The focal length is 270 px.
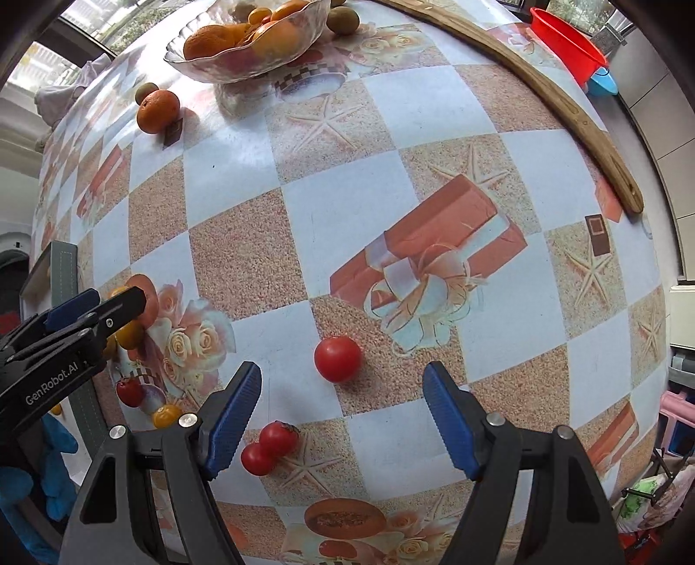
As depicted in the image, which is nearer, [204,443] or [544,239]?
[204,443]

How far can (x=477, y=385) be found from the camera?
118 millimetres

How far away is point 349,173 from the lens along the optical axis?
129mm

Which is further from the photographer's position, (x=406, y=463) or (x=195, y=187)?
(x=195, y=187)

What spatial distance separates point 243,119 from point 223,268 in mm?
101

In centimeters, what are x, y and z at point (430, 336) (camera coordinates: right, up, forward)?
(4.3, -1.9, 12.2)

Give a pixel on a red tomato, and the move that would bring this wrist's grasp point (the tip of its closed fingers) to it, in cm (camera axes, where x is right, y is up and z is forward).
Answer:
(338, 359), offset (-0.2, 1.0, -1.7)

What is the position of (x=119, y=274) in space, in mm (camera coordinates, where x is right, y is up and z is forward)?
(-173, 18, 156)

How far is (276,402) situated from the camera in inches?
5.28

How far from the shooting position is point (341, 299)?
0.129m

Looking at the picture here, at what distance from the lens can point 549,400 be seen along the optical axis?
10.9cm

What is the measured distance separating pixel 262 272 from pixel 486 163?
0.136 meters

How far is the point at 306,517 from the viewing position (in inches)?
5.14

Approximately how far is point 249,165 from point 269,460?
6.57 inches

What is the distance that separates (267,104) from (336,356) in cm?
16.0

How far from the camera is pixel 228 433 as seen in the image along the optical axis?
2.91 inches

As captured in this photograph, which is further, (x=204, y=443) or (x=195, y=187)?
(x=195, y=187)

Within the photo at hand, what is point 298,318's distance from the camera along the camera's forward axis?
5.19 inches
